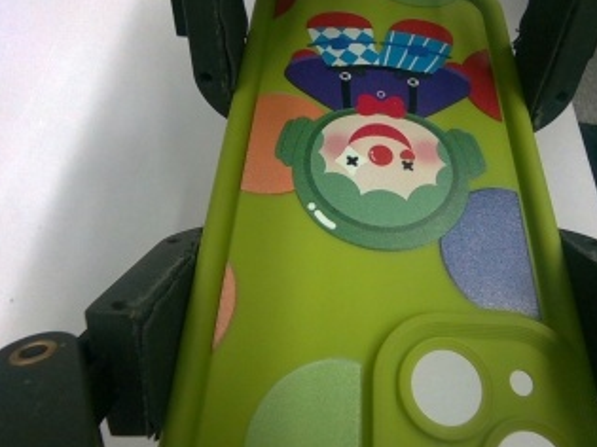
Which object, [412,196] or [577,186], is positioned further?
[577,186]

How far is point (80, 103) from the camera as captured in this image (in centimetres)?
21.3

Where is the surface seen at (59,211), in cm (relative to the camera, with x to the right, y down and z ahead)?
(-10.2, -0.5, 18.8)

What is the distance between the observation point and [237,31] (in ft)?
0.319

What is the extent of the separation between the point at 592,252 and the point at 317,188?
5.3 cm

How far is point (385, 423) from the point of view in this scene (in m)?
0.062

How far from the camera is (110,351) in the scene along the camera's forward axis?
0.062 meters

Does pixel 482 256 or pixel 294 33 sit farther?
pixel 294 33

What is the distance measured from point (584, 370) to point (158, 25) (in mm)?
254

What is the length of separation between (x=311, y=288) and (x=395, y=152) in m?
0.035

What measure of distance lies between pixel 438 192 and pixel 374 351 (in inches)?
1.39

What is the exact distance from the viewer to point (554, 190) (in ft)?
0.648

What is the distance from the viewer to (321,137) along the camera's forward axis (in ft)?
0.296

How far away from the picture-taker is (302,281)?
0.075m

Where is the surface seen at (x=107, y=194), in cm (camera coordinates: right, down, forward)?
(-8.4, -1.3, 19.2)

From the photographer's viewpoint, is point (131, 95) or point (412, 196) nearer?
point (412, 196)

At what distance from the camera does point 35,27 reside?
0.235 metres
